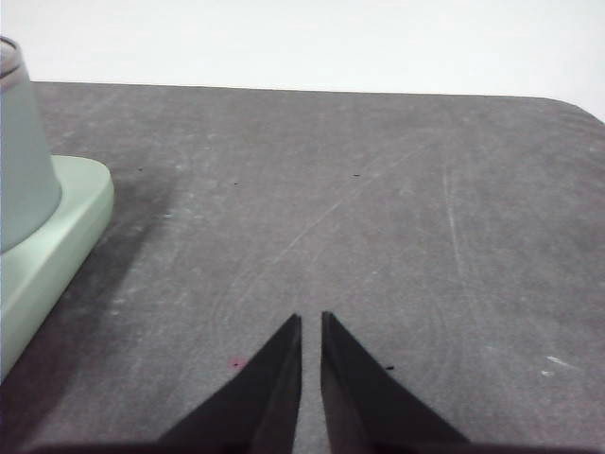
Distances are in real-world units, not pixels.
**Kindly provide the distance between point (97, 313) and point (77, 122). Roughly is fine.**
Roughly 14 in.

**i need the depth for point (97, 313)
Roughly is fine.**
Roughly 11 in.

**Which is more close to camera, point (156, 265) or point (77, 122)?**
Point (156, 265).

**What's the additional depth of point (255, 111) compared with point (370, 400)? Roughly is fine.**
Roughly 20 in.

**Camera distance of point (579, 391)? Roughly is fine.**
Roughly 10 in.

